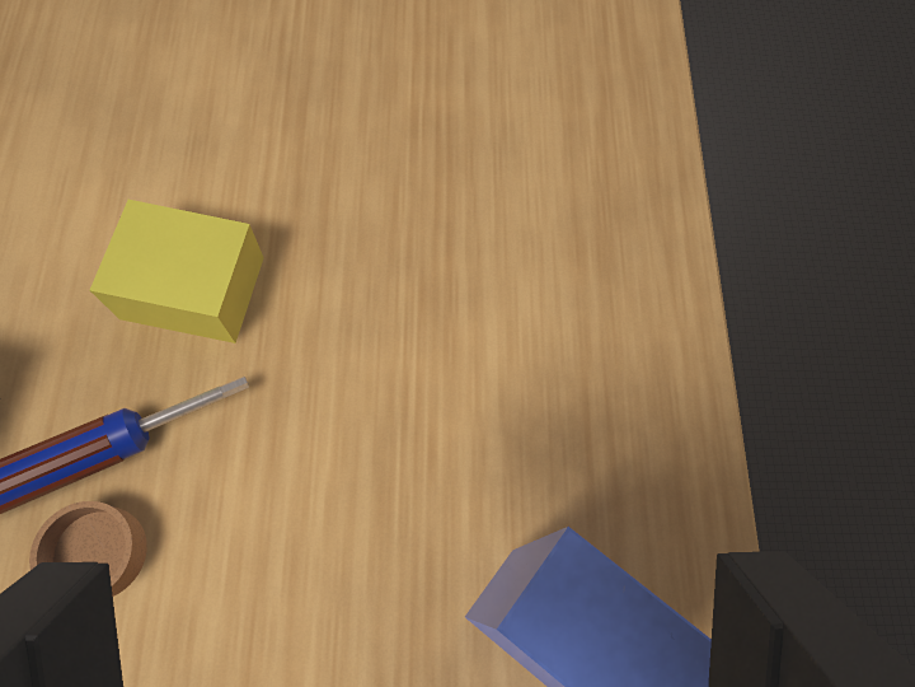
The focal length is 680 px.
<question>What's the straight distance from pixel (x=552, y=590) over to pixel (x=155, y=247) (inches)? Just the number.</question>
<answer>7.7</answer>
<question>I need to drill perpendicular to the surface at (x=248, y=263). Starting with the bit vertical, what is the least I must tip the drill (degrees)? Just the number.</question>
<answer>90</answer>
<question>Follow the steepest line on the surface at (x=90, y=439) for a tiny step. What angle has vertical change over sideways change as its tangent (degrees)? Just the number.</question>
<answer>8</answer>
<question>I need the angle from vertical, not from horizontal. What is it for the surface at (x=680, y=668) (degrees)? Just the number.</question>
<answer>90</answer>
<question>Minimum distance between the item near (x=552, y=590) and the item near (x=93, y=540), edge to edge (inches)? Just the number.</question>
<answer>4.7</answer>
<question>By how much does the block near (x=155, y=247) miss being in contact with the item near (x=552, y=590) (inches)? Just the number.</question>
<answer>5.5</answer>
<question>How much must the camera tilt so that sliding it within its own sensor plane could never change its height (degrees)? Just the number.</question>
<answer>21</answer>
